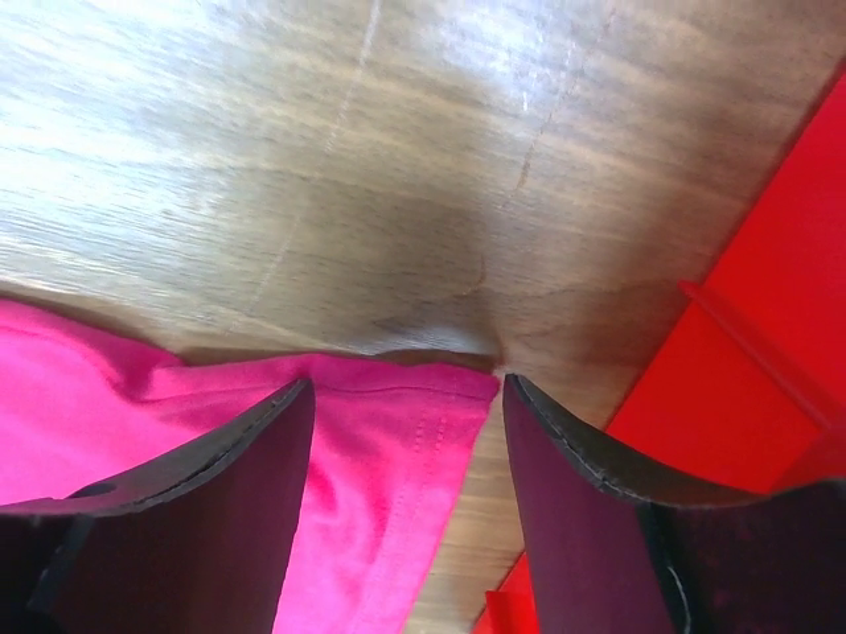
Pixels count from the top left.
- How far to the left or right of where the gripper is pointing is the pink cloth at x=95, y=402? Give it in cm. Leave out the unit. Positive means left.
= +8.8
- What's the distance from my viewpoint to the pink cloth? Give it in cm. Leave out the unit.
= 14.6
